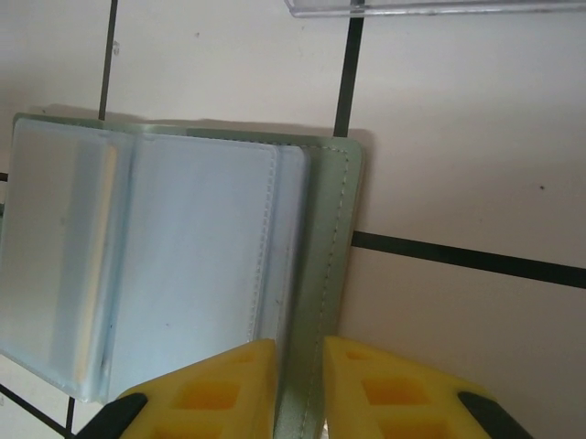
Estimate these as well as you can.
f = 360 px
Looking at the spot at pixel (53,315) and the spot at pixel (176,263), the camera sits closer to the spot at pixel (176,263).
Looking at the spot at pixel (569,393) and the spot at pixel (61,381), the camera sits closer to the spot at pixel (569,393).
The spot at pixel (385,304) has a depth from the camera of 9 cm.
